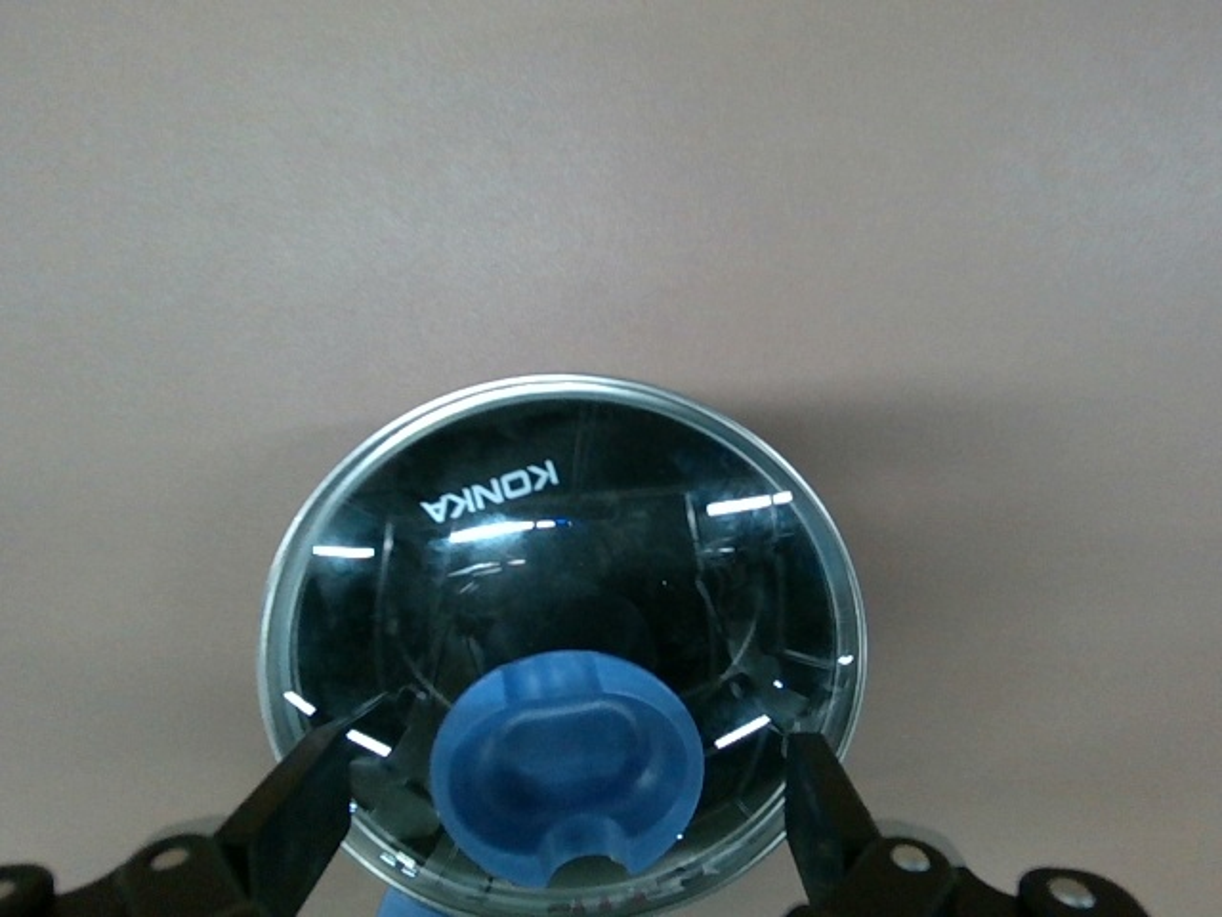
The blue knob at (562, 761) is approximately 0.061 metres in width.
Seen from the camera, the blue knob at (562, 761) lies at a depth of 0.167 metres.
